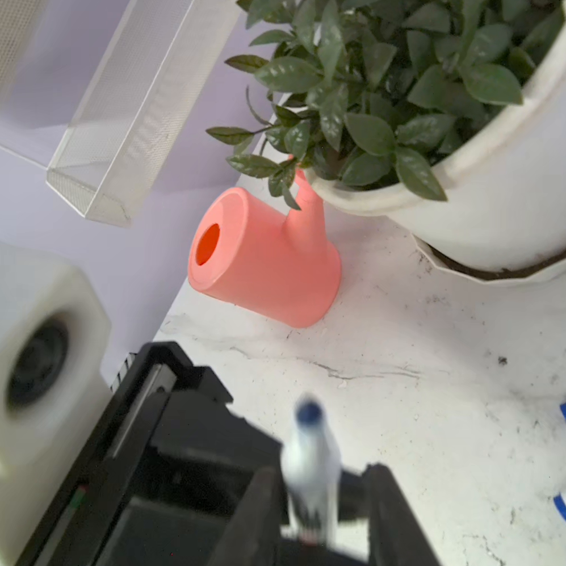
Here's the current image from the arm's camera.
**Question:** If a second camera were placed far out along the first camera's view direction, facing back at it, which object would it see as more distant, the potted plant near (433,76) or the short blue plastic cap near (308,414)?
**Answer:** the short blue plastic cap

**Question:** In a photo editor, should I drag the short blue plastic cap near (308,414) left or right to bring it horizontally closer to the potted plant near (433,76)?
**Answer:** right

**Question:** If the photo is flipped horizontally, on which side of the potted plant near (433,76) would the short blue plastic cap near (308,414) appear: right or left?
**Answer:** right

